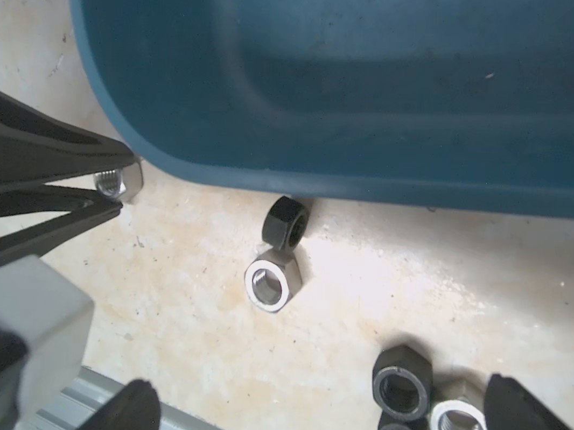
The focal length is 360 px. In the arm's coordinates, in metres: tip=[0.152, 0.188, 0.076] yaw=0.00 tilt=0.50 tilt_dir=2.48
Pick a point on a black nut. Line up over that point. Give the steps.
Black nut: pixel (400, 367)
Going straight down, the gripper lands at: (388, 280)
Error right in the image: about 0.009 m
Error up in the image: about -0.030 m
Image right, in the arm's axes = (cos(yaw), sin(yaw)) = (cos(0.00), sin(0.00)) = (1.000, 0.000)
Image up, in the arm's axes = (-sin(yaw), cos(yaw)) = (0.000, 1.000)
Move = error right * image right + error up * image up = 0.009 * (1.000, 0.000) + (-0.030) * (0.000, 1.000) = (0.009, -0.030) m
Target = tip + move = (0.152, 0.188) + (0.009, -0.030) = (0.161, 0.158) m
Length of the move = sqrt(0.009^2 + (-0.030)^2) = 0.031 m
Lined up to begin with (within 0.02 m)? 0.031 >= 0.02, so no
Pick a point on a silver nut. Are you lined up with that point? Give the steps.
Silver nut: pixel (120, 183)
Going straight down, the gripper lands at: (388, 280)
Error right in the image: about -0.148 m
Error up in the image: about 0.030 m
Image right, in the arm's axes = (cos(yaw), sin(yaw)) = (cos(0.00), sin(0.00)) = (1.000, 0.000)
Image up, in the arm's axes = (-sin(yaw), cos(yaw)) = (0.000, 1.000)
Move = error right * image right + error up * image up = -0.148 * (1.000, 0.000) + 0.030 * (0.000, 1.000) = (-0.148, 0.030) m
Target = tip + move = (0.152, 0.188) + (-0.148, 0.030) = (0.004, 0.218) m
Length of the move = sqrt((-0.148)^2 + 0.030^2) = 0.151 m
Lined up (within 0.02 m)? 0.151 >= 0.02, so no
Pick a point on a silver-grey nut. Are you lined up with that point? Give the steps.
Silver-grey nut: pixel (274, 275)
Going straight down, the gripper lands at: (388, 280)
Error right in the image: about -0.055 m
Error up in the image: about -0.006 m
Image right, in the arm's axes = (cos(yaw), sin(yaw)) = (cos(0.00), sin(0.00)) = (1.000, 0.000)
Image up, in the arm's axes = (-sin(yaw), cos(yaw)) = (0.000, 1.000)
Move = error right * image right + error up * image up = -0.055 * (1.000, 0.000) + (-0.006) * (0.000, 1.000) = (-0.055, -0.006) m
Target = tip + move = (0.152, 0.188) + (-0.055, -0.006) = (0.097, 0.182) m
Length of the move = sqrt((-0.055)^2 + (-0.006)^2) = 0.055 m
Lined up (within 0.02 m)? 0.055 >= 0.02, so no
